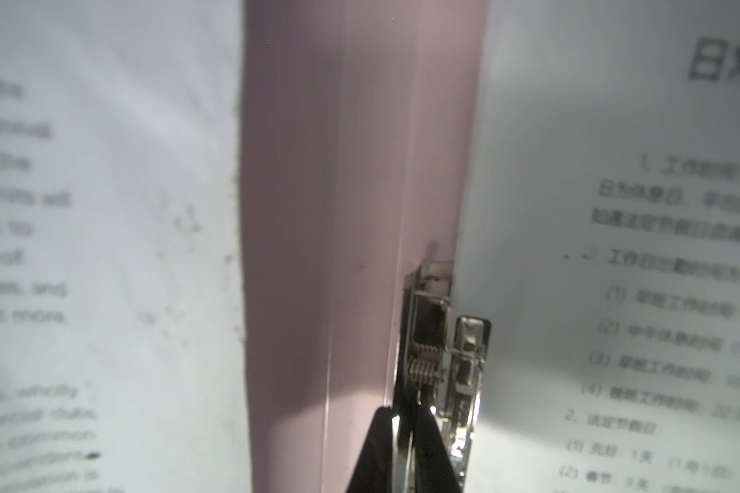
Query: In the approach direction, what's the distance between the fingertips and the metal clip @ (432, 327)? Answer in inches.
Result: about 0.5 inches
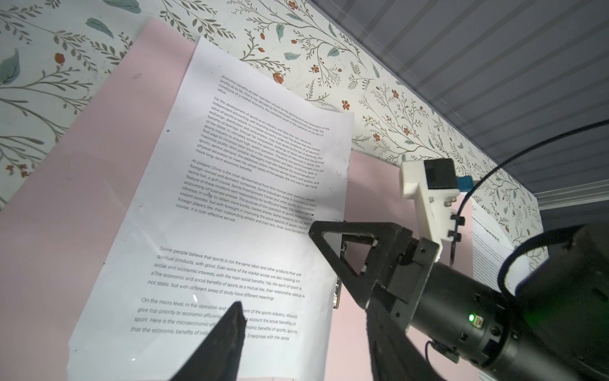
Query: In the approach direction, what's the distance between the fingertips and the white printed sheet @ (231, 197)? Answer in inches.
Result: about 5.4 inches
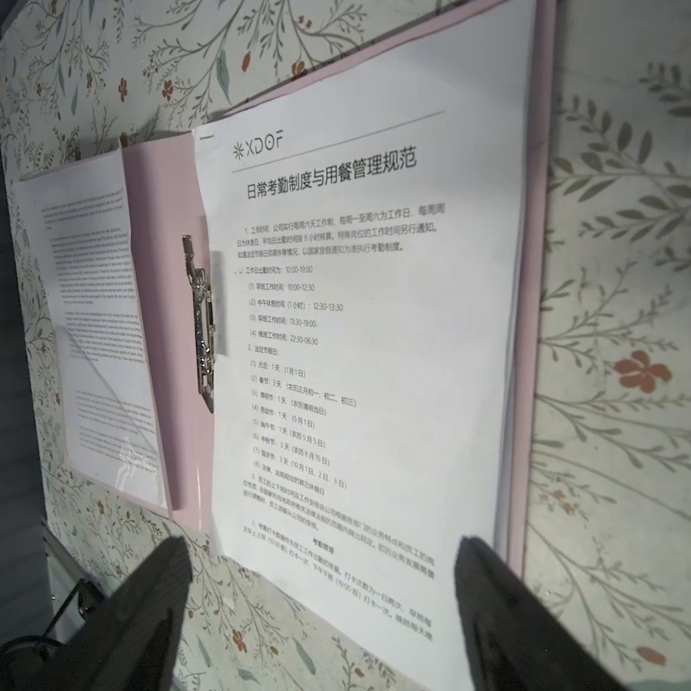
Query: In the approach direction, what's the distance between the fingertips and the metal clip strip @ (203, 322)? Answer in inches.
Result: about 8.1 inches
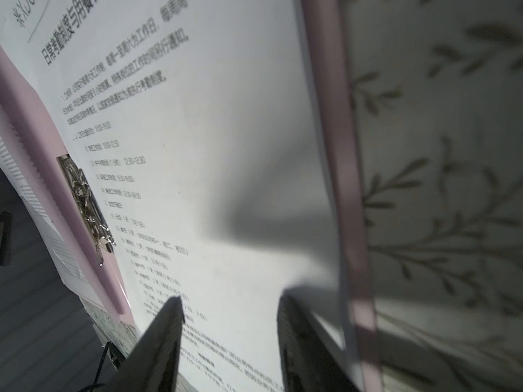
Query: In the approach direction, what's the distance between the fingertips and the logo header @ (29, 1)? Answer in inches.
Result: about 3.4 inches
